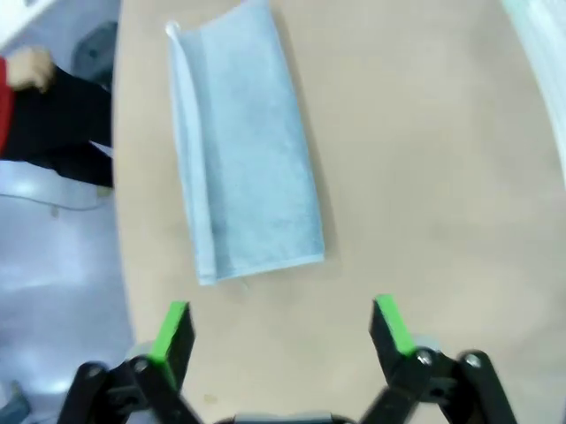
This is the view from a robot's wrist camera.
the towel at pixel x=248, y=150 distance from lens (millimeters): 372
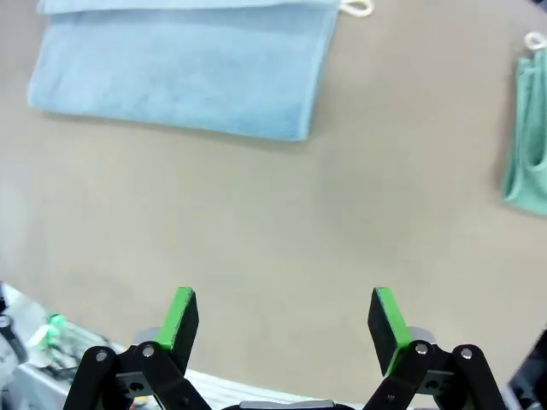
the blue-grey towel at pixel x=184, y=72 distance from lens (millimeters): 275
